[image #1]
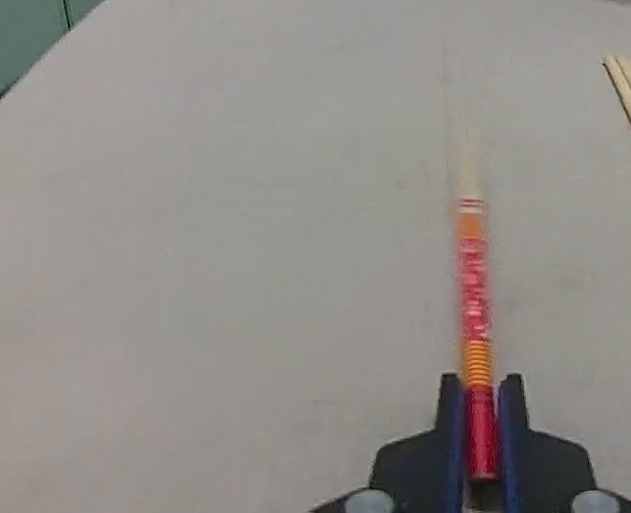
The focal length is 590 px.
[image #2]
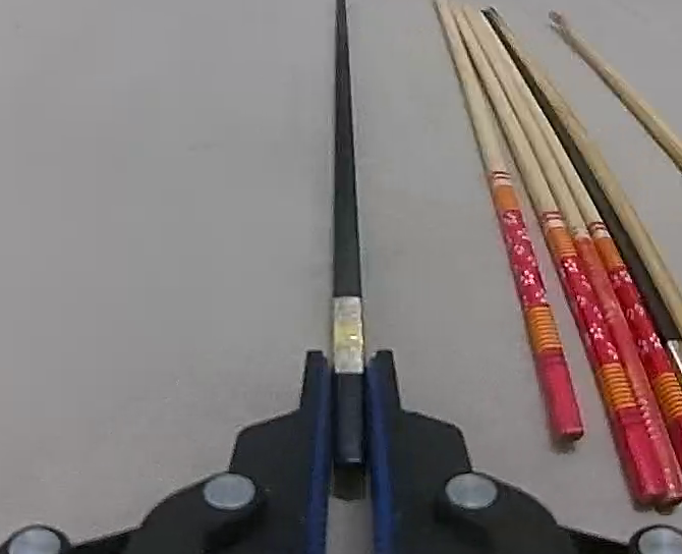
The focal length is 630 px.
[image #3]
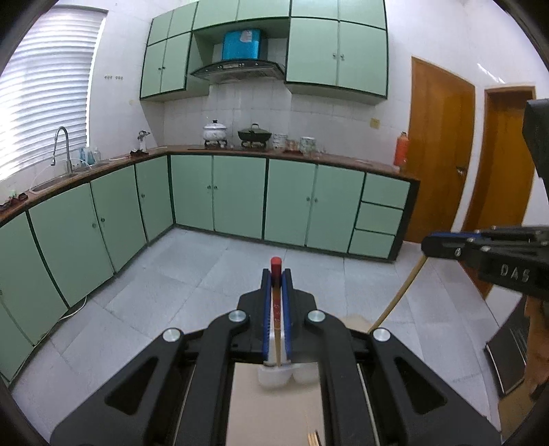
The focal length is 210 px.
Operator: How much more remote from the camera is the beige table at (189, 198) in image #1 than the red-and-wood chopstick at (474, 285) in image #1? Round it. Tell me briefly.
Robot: Just about 4cm.
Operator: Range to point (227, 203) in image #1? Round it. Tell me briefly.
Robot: Maybe 19cm.
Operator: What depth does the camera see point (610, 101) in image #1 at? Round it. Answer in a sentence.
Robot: Its depth is about 23cm.
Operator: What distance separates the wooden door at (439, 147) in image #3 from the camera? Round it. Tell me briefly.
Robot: About 159cm.
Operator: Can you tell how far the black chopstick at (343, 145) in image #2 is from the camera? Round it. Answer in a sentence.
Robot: The depth is 18cm.
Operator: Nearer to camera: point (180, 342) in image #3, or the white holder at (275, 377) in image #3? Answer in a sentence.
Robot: Point (180, 342) in image #3 is nearer.
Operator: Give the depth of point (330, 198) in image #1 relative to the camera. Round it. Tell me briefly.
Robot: Approximately 19cm.
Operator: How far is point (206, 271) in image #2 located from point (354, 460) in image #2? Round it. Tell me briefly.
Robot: 6cm or so.
